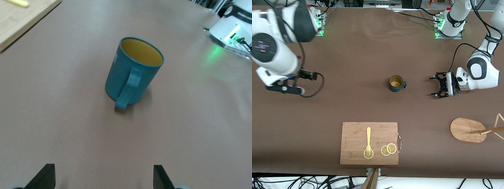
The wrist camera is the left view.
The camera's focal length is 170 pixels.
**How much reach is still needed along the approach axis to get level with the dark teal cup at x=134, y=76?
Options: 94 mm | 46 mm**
94 mm

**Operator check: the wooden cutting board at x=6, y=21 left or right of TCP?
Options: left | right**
left

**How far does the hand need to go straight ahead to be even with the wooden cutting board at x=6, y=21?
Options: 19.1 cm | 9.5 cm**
19.1 cm

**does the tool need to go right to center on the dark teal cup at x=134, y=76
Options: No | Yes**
Yes

